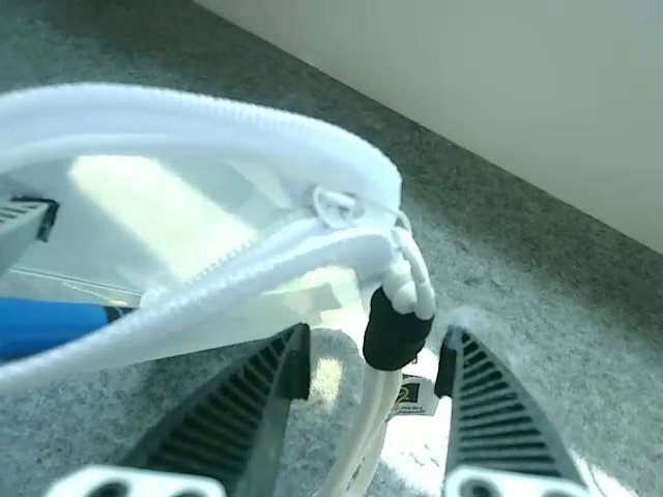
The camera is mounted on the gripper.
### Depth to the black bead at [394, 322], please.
13.8 cm from the camera.

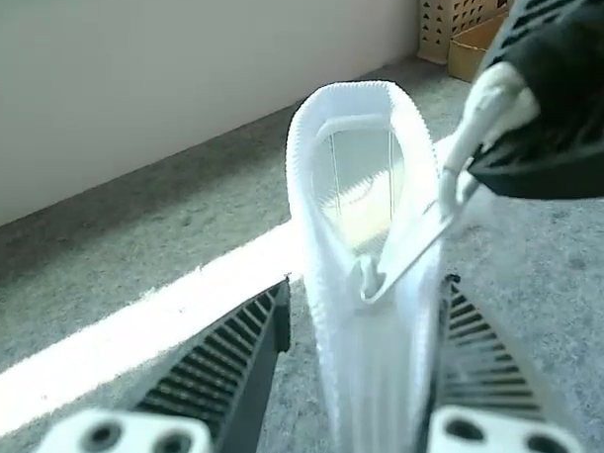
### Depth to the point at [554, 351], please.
29.4 cm from the camera.

